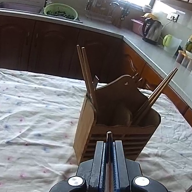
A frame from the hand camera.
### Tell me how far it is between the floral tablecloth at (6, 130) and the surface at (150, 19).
It's about 1483 mm.

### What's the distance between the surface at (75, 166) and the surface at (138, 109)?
About 177 mm, straight-line.

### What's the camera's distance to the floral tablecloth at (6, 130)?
Roughly 366 mm.

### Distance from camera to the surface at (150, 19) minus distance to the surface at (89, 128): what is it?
Something like 1153 mm.

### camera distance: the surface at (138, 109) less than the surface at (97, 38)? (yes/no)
Yes.

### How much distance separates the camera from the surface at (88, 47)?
Maybe 1421 mm.

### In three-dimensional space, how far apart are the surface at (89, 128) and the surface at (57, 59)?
Somewhere around 1206 mm.

